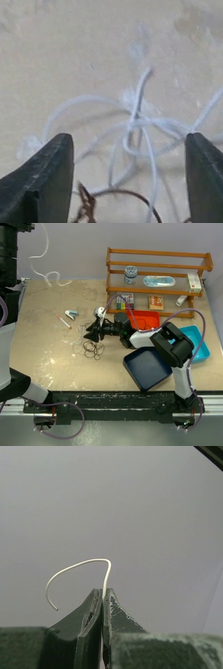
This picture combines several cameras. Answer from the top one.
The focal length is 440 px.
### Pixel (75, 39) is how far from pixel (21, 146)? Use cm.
8.4 centimetres.

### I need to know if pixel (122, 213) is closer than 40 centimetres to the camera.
Yes.

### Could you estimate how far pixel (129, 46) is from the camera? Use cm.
29.1 centimetres.

